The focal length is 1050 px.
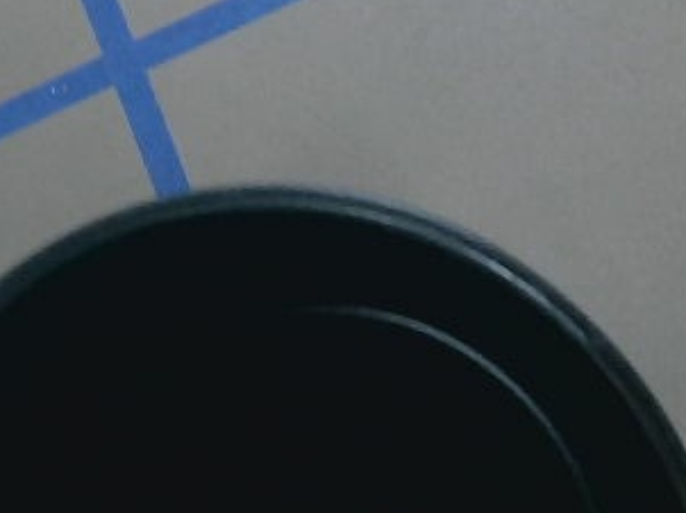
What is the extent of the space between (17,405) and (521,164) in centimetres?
14.6

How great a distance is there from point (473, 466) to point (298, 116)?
0.357ft

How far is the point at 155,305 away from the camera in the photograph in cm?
25.0

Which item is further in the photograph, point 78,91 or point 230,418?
point 78,91

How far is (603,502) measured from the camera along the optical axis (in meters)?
0.259

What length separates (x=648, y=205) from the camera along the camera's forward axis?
28.3cm

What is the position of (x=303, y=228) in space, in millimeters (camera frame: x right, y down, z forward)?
(-8, -6, 215)

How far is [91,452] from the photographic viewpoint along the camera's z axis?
267 millimetres

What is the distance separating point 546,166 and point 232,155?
8.7 centimetres

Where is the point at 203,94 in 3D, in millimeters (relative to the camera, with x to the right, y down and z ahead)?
(-40, -46, 305)

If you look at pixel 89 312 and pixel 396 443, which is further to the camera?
pixel 396 443

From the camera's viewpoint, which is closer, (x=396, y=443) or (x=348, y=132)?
(x=396, y=443)

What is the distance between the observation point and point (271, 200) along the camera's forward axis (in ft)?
0.672

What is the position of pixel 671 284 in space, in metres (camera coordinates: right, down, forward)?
(0.085, 0.008, 0.279)

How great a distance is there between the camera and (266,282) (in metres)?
0.257

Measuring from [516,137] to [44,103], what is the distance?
5.40 inches

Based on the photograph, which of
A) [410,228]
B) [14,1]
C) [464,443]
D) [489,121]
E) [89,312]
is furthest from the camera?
[14,1]

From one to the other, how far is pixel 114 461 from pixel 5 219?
83mm

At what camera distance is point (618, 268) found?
281mm

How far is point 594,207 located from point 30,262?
15.1 cm

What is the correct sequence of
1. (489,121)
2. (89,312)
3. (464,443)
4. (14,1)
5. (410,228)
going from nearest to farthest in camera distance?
(410,228), (89,312), (464,443), (489,121), (14,1)

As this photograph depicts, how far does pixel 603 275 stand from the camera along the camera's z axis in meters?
0.281

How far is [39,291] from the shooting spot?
211 millimetres
